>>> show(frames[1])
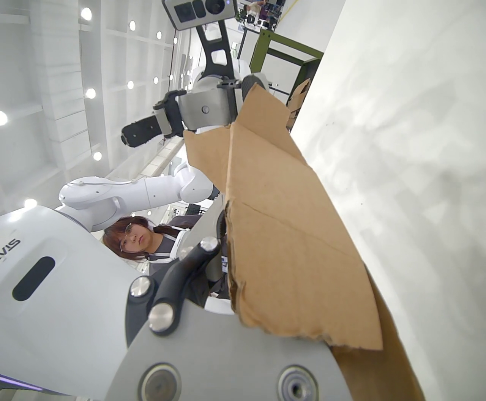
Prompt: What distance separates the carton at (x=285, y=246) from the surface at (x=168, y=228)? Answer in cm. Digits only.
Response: 98.7

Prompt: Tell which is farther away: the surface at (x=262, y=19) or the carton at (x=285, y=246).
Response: surface at (x=262, y=19)

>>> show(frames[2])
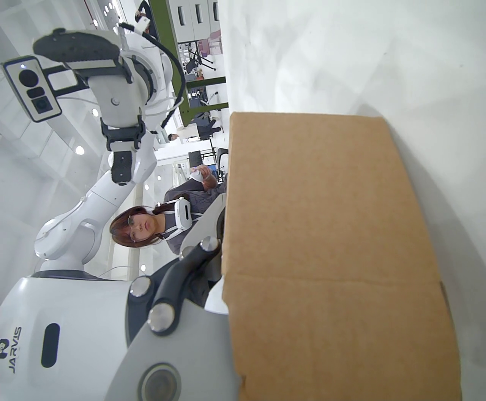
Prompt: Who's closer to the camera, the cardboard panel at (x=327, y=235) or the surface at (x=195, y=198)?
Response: cardboard panel at (x=327, y=235)

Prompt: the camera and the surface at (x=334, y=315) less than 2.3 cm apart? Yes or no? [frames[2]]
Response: No.

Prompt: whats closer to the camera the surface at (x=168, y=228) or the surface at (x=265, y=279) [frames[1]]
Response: surface at (x=265, y=279)

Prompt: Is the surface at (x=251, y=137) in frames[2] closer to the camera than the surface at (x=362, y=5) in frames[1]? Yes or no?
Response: Yes.

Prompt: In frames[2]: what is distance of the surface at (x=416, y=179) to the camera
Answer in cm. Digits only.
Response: 7.8

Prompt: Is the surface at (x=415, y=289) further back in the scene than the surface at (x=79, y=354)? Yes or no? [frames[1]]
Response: No.

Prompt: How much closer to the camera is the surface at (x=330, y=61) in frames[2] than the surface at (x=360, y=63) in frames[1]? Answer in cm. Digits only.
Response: 20.8

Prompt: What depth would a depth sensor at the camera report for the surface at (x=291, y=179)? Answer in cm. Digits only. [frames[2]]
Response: 7.3

